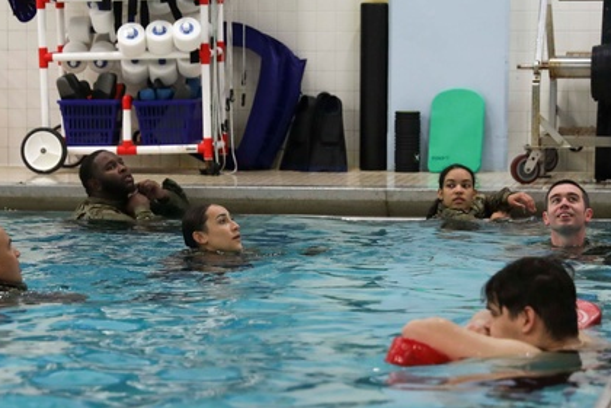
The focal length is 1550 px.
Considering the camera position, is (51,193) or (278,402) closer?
(278,402)

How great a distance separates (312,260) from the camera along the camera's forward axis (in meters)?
6.79

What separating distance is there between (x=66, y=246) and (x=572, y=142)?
3.93m

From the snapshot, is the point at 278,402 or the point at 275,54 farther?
the point at 275,54

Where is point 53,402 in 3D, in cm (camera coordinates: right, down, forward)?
(-63, 50, 386)

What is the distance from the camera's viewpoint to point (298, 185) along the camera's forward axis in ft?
30.0

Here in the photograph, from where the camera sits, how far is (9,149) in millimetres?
11108

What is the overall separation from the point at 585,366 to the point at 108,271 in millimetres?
2734

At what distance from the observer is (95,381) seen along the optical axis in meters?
4.17

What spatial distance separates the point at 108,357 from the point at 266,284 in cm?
156

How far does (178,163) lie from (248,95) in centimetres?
77

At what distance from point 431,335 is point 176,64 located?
5.98 m

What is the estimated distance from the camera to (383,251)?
714 centimetres

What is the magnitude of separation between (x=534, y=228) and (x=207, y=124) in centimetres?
267

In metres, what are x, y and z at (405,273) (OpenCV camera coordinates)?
(0.41, 0.28, 6.41)

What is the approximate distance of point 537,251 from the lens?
700cm

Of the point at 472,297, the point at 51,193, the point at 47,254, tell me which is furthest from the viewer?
the point at 51,193

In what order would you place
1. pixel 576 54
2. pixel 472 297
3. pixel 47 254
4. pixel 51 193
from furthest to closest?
pixel 576 54, pixel 51 193, pixel 47 254, pixel 472 297

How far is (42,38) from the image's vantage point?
9808mm

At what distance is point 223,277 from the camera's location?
6.15m

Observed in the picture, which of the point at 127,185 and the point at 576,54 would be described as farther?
the point at 576,54

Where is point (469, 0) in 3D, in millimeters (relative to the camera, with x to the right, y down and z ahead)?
(1102, -1373, 10625)

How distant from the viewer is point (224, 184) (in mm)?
9349
